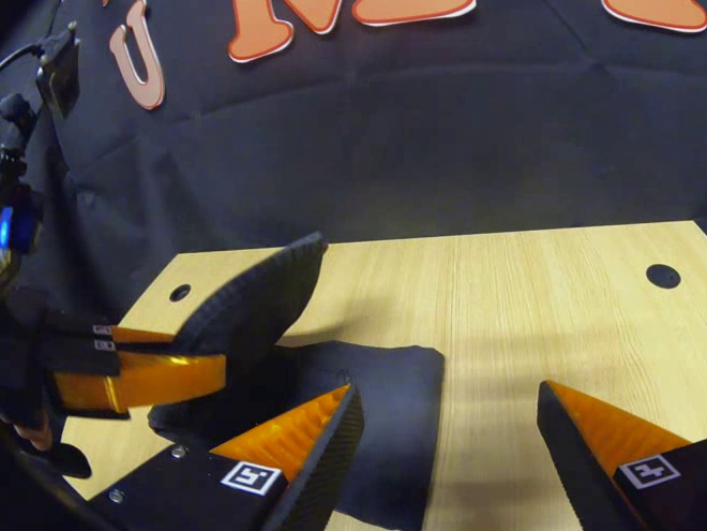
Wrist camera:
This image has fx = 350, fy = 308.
does the point at (150, 212) sit closer to the lens than the booth wall at (504, 132) does
Yes or no?
Answer: no
which one closer to camera, the point at (414, 205) or the table at (567, 305)?
Answer: the table at (567, 305)
Depth of the point at (330, 80) from the viewer? (in centimeters)
Answer: approximately 41.4 cm
how far away is the point at (359, 186) from the camera in this shot
(in centimeters)
Answer: approximately 53.6 cm
Next, the distance between the booth wall at (504, 132) and the point at (414, 205). (in centimeters)
Answer: approximately 19.5 cm
Using depth, how far is the table at (567, 305) from the point at (571, 282)? (in centimeters)
Answer: approximately 4.7 cm
